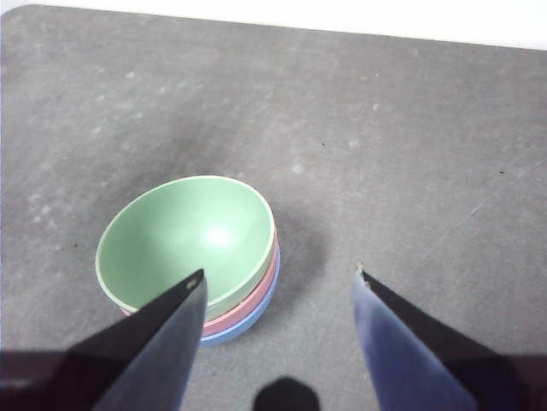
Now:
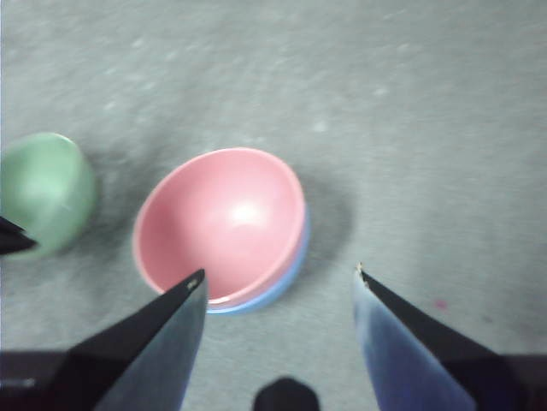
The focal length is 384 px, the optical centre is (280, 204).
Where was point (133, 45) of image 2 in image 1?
[126, 77]
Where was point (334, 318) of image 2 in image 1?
[296, 348]
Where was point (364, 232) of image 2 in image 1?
[330, 268]
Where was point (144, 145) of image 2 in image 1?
[127, 171]
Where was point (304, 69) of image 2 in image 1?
[286, 116]
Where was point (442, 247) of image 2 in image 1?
[399, 287]
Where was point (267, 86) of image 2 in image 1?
[251, 128]
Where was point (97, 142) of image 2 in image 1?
[81, 163]
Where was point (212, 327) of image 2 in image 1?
hidden
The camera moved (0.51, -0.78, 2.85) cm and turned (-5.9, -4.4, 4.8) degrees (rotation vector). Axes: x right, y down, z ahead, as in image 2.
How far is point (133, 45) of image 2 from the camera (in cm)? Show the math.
Match in image 1: (126, 77)
Lens distortion: small
Without the rotation = (126, 77) rotated by (5.9, 4.4, -4.8) degrees = (142, 48)
Disparity in x = 142 - 133 = 9 px, too small to triangulate
Depth ≈ 63.8 cm
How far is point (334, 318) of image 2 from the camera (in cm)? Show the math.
Match in image 1: (296, 348)
Lens distortion: small
Without the rotation = (296, 348) rotated by (5.9, 4.4, -4.8) degrees = (335, 302)
Disparity in y = 302 - 318 = -16 px
Pixels from centre = 302 - 204 = 98 px
Depth = (focal length × move down - pixels from centre × move ahead) / disparity = (384 × (-0.78) - 98 × 2.85) / (-16) = (-299.52 - 279.3) / (-16) = -578.82 / (-16) = 36.2 cm
